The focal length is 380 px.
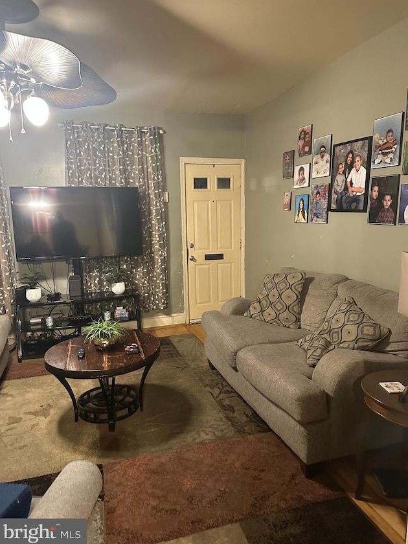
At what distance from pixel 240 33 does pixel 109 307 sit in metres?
3.31

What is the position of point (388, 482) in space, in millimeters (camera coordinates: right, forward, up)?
(992, 2024, -1131)

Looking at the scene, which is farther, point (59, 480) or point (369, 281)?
point (369, 281)

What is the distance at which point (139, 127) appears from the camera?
4.56 metres

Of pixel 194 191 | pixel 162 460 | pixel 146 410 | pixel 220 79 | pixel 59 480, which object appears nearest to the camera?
pixel 59 480

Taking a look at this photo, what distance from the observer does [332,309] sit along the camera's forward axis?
2.86m

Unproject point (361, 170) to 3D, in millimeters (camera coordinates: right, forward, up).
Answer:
(1275, 3050, 820)

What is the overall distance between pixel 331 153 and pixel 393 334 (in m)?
1.78

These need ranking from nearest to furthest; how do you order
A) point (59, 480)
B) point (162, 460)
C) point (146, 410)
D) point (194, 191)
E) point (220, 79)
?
point (59, 480) < point (162, 460) < point (146, 410) < point (220, 79) < point (194, 191)

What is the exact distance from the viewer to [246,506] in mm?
1956

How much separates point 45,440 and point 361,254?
2.76m

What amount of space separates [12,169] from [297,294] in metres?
3.36

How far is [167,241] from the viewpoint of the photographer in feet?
16.3

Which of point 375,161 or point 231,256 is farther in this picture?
point 231,256

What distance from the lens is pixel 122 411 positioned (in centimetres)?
288

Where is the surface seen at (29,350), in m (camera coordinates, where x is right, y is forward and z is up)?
(-1.93, 4.16, -0.87)

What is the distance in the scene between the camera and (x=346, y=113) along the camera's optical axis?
10.5ft

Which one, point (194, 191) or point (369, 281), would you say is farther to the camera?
point (194, 191)

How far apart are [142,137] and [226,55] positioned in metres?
1.81

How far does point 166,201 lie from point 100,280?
1309mm

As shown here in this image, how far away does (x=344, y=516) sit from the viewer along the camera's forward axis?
1883 mm

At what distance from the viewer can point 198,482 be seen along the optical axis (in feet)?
6.98

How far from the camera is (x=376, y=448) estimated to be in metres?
2.35
